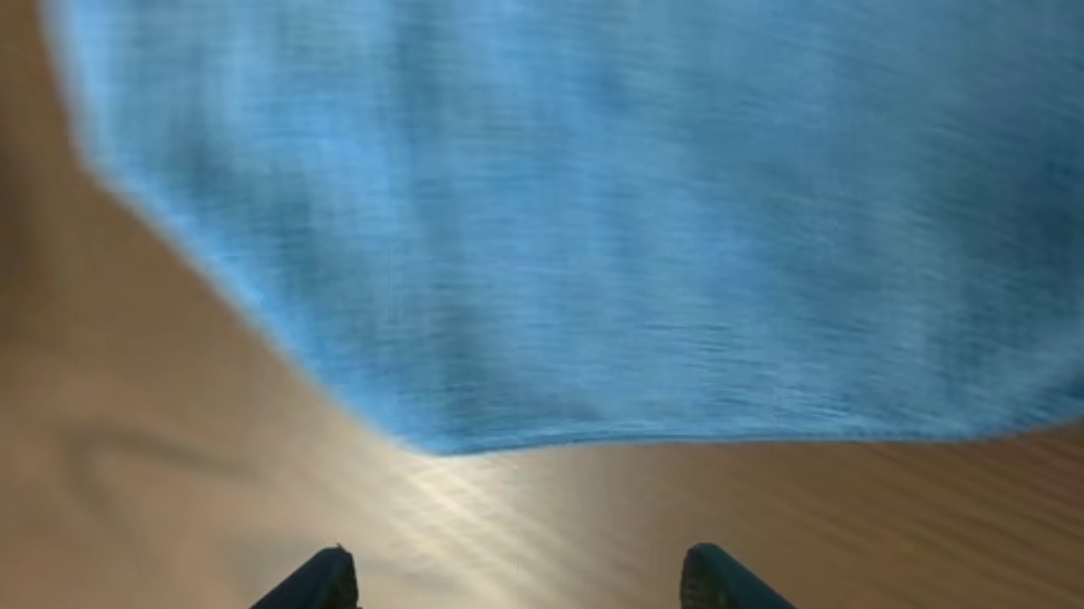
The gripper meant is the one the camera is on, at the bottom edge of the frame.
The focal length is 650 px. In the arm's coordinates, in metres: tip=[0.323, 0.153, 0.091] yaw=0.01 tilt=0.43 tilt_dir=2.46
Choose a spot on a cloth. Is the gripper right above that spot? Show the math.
Cloth: at (590, 221)
Going straight down, the gripper lands at: (627, 427)
Gap right in the image ≈ -0.012 m
Gap up in the image ≈ 0.058 m
Image right, in the arm's axes = (cos(yaw), sin(yaw)) = (cos(0.01), sin(0.01)) = (1.000, 0.010)
Image up, in the arm's axes = (-sin(yaw), cos(yaw)) = (-0.010, 1.000)
Move = gap right × image right + gap up × image up = -0.012 × (1.000, 0.010) + 0.058 × (-0.010, 1.000) = (-0.013, 0.058) m
New position = tip + move = (0.323, 0.153) + (-0.013, 0.058) = (0.310, 0.211) m
Distance to move = √((-0.013)² + 0.058²) = 0.059 m
Lined up (within 0.02 m)? 0.059 ≥ 0.02, so no
